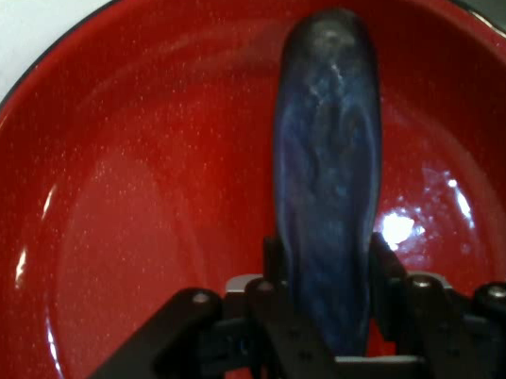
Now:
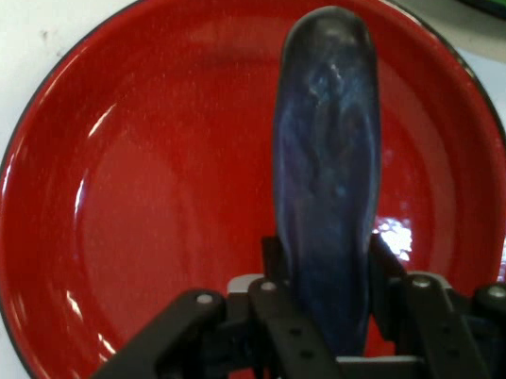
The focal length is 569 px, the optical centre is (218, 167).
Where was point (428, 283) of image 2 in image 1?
on the gripper
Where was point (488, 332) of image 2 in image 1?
on the gripper
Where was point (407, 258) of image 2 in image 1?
hidden
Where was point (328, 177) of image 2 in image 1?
moved
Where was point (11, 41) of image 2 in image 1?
out of view
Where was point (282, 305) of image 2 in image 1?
on the gripper
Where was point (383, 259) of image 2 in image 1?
on the gripper
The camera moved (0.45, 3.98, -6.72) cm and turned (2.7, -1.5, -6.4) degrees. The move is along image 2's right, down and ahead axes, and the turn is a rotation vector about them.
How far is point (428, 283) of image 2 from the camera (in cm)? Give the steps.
Same point in image 1: it moves with the camera, so can't triangulate
Depth ≈ 13.3 cm
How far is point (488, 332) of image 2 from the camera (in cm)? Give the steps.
Same point in image 1: it moves with the camera, so can't triangulate
Depth ≈ 13.3 cm
